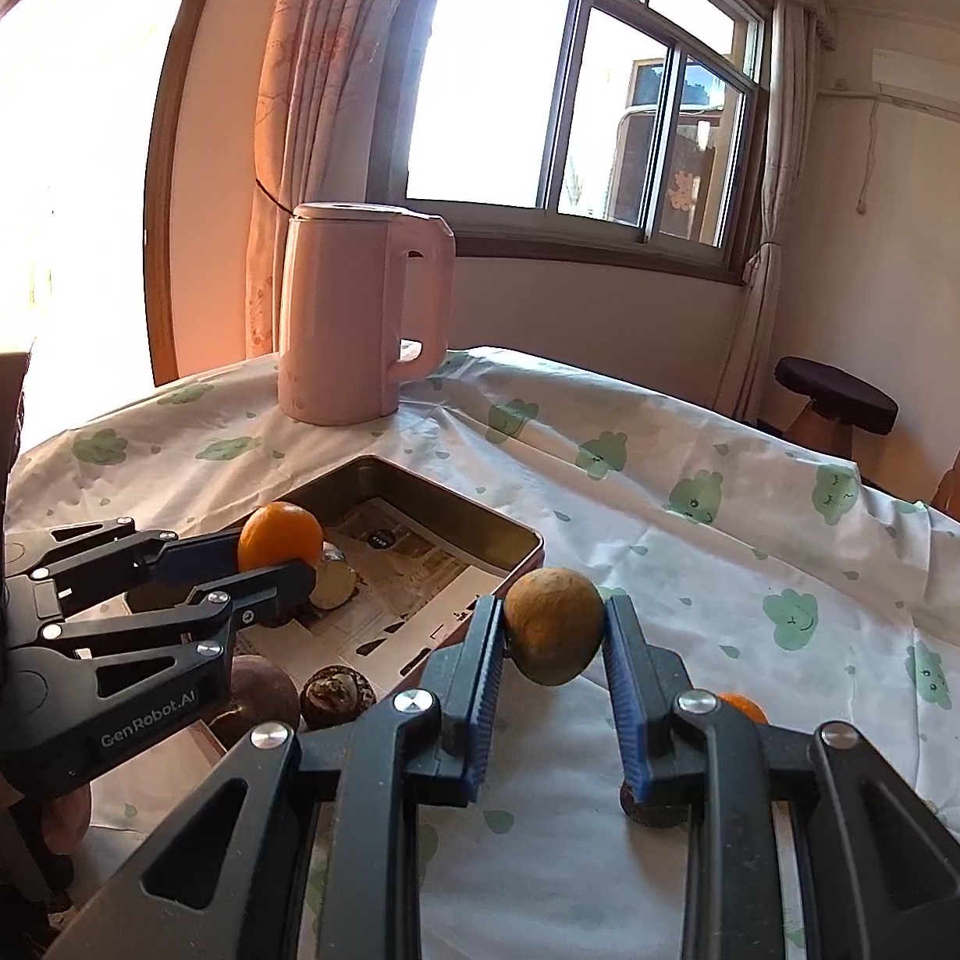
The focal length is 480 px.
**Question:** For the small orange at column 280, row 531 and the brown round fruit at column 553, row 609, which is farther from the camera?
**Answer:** The small orange.

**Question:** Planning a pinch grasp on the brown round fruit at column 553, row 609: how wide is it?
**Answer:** 2.3cm.

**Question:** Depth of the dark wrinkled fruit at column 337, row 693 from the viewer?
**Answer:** 18.1cm.

